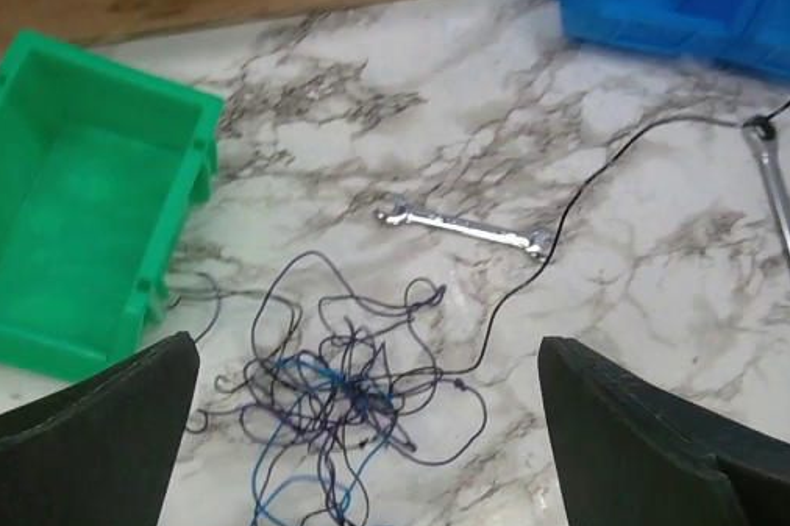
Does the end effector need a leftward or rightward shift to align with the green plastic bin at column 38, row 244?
left

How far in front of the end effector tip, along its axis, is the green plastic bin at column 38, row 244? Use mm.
182 mm

